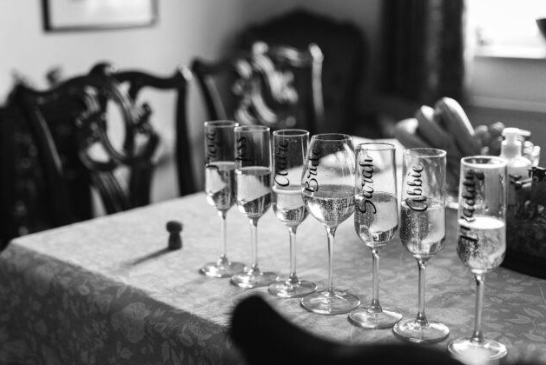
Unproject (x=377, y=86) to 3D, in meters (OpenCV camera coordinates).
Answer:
(0.51, -0.47, 3.88)

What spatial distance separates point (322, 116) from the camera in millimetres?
3864

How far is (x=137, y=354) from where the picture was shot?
1.07 metres

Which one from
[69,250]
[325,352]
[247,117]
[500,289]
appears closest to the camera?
[325,352]

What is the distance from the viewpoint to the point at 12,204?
280 centimetres

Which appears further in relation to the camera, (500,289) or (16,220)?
(16,220)

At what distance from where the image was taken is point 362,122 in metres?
3.78

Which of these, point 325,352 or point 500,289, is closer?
point 325,352

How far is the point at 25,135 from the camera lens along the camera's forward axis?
2.85 m

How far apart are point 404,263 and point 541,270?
20 centimetres

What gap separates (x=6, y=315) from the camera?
1.29 meters

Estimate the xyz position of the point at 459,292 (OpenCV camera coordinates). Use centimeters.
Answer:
(25, 15, 110)

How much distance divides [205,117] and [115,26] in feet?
2.27

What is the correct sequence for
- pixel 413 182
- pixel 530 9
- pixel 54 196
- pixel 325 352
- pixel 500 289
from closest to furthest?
pixel 325 352
pixel 413 182
pixel 500 289
pixel 54 196
pixel 530 9

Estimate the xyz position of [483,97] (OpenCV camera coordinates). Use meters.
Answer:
(0.95, -0.38, 3.60)

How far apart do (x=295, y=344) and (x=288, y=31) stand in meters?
3.49

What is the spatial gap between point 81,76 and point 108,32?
179 centimetres

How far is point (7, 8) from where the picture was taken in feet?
10.1

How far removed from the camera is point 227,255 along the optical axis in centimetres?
128

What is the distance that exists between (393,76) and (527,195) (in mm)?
2597

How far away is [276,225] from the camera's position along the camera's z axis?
1442 millimetres

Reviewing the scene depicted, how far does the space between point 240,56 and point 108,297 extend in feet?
3.81
